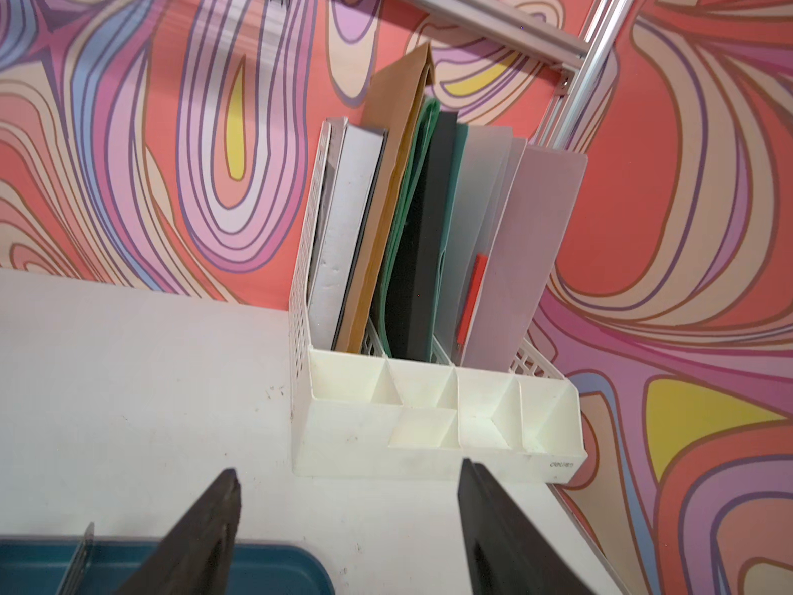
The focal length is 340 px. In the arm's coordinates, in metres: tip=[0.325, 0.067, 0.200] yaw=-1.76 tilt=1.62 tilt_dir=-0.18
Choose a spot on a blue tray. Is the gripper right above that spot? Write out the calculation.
Blue tray: pixel (22, 564)
Going straight down, the gripper lands: below the image
Error right in the image ≈ -0.160 m
Error up in the image ≈ 0.061 m
Image right, in the arm's axes = (cos(yaw), sin(yaw)) = (cos(-1.76), sin(-1.76)) = (-0.188, -0.982)
Image up, in the arm's axes = (-sin(yaw), cos(yaw)) = (0.982, -0.188)
Move = error right * image right + error up * image up = -0.160 * (-0.188, -0.982) + 0.061 * (0.982, -0.188) = (0.090, 0.146) m
New position = tip + move = (0.325, 0.067) + (0.090, 0.146) = (0.415, 0.213) m
Length of the move = sqrt(0.090^2 + 0.146^2) = 0.172 m
Lined up (within 0.02 m)? 0.172 >= 0.02, so no
